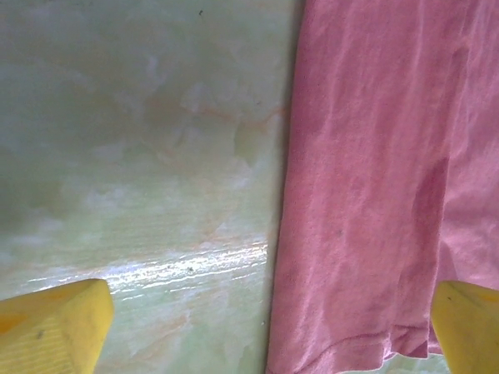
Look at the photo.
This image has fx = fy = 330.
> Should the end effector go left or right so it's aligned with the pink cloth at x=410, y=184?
Right
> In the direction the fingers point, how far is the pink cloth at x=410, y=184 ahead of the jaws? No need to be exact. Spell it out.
Eleven centimetres
